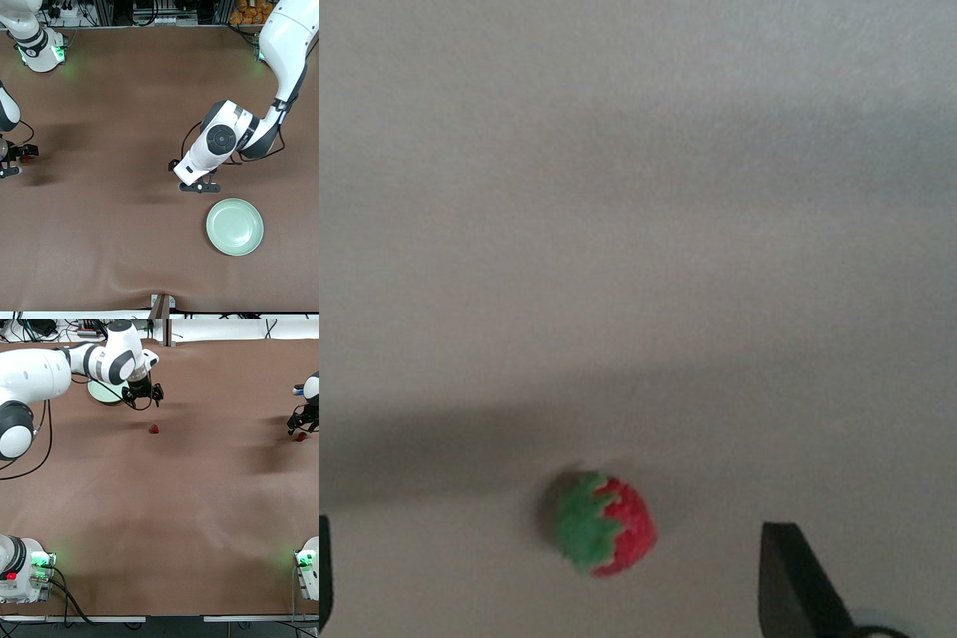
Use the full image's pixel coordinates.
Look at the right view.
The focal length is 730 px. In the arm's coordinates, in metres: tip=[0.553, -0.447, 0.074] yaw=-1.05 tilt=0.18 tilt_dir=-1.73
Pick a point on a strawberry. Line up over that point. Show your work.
Strawberry: pixel (602, 526)
Where the gripper would land: (526, 428)
Error right in the image: about 0.022 m
Error up in the image: about -0.029 m
Image right, in the arm's axes = (cos(yaw), sin(yaw)) = (cos(-1.05), sin(-1.05)) = (0.498, -0.867)
Image up, in the arm's axes = (-sin(yaw), cos(yaw)) = (0.867, 0.498)
Move = error right * image right + error up * image up = 0.022 * (0.498, -0.867) + (-0.029) * (0.867, 0.498) = (-0.014, -0.034) m
New position = tip + move = (0.553, -0.447) + (-0.014, -0.034) = (0.539, -0.481) m
Length of the move = sqrt((-0.014)^2 + (-0.034)^2) = 0.037 m
Lined up to begin with (within 0.02 m)? 0.037 >= 0.02, so no
